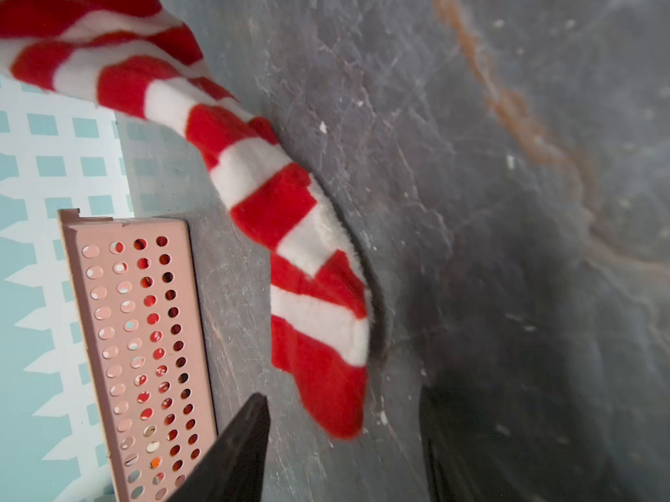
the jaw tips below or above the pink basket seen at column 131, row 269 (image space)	Below.
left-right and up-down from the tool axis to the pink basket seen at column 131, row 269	166 mm to the left; 30 mm down.
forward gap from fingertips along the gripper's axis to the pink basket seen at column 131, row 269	135 mm.
